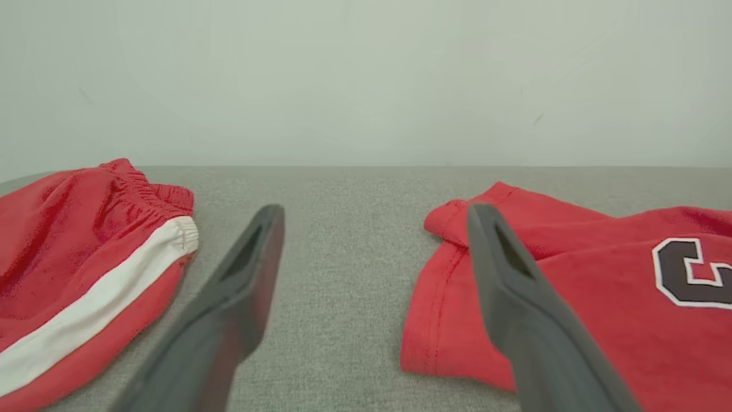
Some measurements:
nearer item, the point at (611,207) vs the point at (181,118)	The point at (611,207).
nearer item, the point at (210,253) vs the point at (503,102)	The point at (210,253).
nearer item, the point at (555,224) vs the point at (526,99)	The point at (555,224).
distance camera to the point at (696,24)	55cm.
distance from the point at (696,24) to the point at (181,118)	65cm.
the point at (210,253) ↔ the point at (526,99) distance	45cm.
